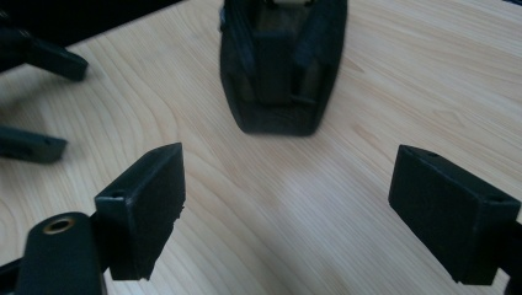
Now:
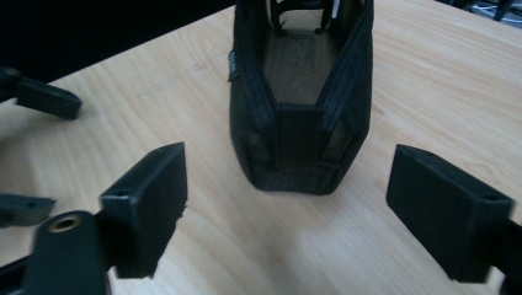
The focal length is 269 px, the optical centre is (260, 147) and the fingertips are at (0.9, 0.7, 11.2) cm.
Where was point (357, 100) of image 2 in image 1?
[330, 38]
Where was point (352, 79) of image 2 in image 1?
[325, 22]
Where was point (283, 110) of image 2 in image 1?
[260, 37]
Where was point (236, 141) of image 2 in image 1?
[225, 78]
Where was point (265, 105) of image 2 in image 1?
[249, 45]
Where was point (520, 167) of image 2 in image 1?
[483, 114]
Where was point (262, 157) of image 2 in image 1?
[248, 96]
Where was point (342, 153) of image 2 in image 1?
[318, 87]
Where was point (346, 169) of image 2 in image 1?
[323, 107]
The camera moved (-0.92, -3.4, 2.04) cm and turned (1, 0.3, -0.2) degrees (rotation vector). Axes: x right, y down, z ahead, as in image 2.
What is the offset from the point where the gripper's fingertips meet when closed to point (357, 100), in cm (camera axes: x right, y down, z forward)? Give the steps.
Same point in image 1: (330, 38)
Lens distortion: small
With the camera's turn undone = (330, 38) rotated by (-1, -0.3, 0.2) degrees = (328, 44)
Parallax in y = 44 - 100 = -56 px
Pixels from centre = 44 - 147 = -103 px
Depth = (focal length * move down - pixels from centre * move ahead) / parallax = (269 * (-3.4) - (-103) * 2.04) / (-56) = (-914.6 - (-210.12)) / (-56) = -704.48 / (-56) = 12.6 cm
Right of the camera = (x - centre x) * depth / focal length = (357 - 260) * 12.6 / 269 = 4.5 cm
Down from the camera = (y - centre y) * depth / focal length = (100 - 147) * 12.6 / 269 = -2.2 cm
From the fingertips = (right, down, depth) - fingertips = (4.5, -2.2, 12.6) - (0.9, 0.7, 11.2) = (3.6, -2.9, 1.4) cm
Between the fingers? no
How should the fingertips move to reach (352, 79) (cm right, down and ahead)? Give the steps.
Same point in image 1: (325, 22)
Lens distortion: small
With the camera's turn undone = (325, 22) rotated by (-1, -0.3, 0.2) degrees = (323, 28)
Parallax in y = 28 - 79 = -51 px
Pixels from centre = 28 - 147 = -119 px
Depth = (focal length * move down - pixels from centre * move ahead) / parallax = (269 * (-3.4) - (-119) * 2.04) / (-51) = (-914.6 - (-242.76)) / (-51) = -671.84 / (-51) = 13.2 cm
Right of the camera = (x - centre x) * depth / focal length = (352 - 260) * 13.2 / 269 = 4.5 cm
Down from the camera = (y - centre y) * depth / focal length = (79 - 147) * 13.2 / 269 = -3.3 cm
From the fingertips = (right, down, depth) - fingertips = (4.5, -3.3, 13.2) - (0.9, 0.7, 11.2) = (3.6, -4.0, 2.0) cm
Between the fingers? no
